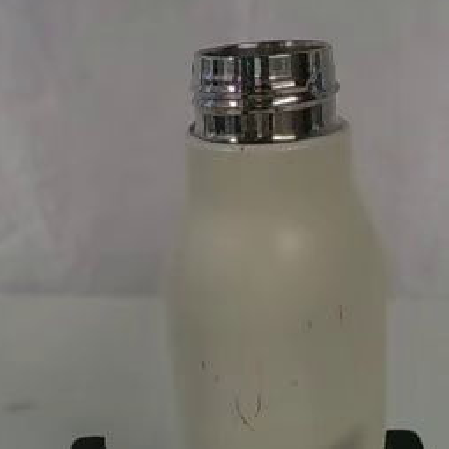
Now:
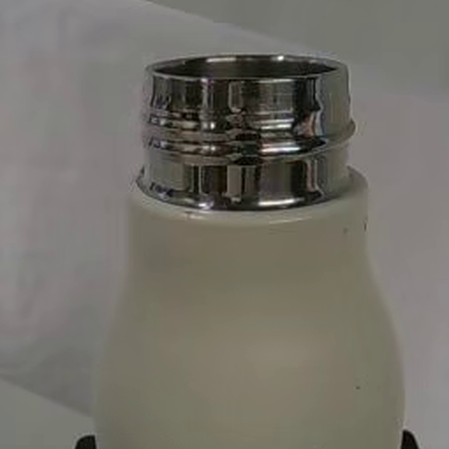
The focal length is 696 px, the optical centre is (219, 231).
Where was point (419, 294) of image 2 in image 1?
[393, 83]
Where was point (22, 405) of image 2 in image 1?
[86, 307]
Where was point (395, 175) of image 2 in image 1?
out of view
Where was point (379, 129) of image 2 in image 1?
out of view
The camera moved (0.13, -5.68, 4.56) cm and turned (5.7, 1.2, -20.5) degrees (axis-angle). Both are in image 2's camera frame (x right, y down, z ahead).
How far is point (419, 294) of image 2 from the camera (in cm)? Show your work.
Match in image 1: (393, 83)
Lens distortion: small
Without the rotation = (393, 83) rotated by (-5.7, -1.2, 20.5) degrees = (404, 219)
Parallax in y = 219 − 294 = -75 px
Pixels from centre = 219 − 231 = -12 px
Depth = (focal length × move down − pixels from centre × move ahead) / parallax = (696 × (-5.68) − (-12) × 4.56) / (-75) = (-3953.28 − (-54.72)) / (-75) = -3898.56 / (-75) = 52.0 cm
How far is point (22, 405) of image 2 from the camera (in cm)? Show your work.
Match in image 1: (86, 307)
Lens distortion: small
Without the rotation = (86, 307) rotated by (-5.7, -1.2, 20.5) degrees = (38, 322)
Parallax in y = 322 − 405 = -83 px
Pixels from centre = 322 − 231 = 91 px
Depth = (focal length × move down − pixels from centre × move ahead) / parallax = (696 × (-5.68) − 91 × 4.56) / (-83) = (-3953.28 − 414.96) / (-83) = -4368.24 / (-83) = 52.6 cm
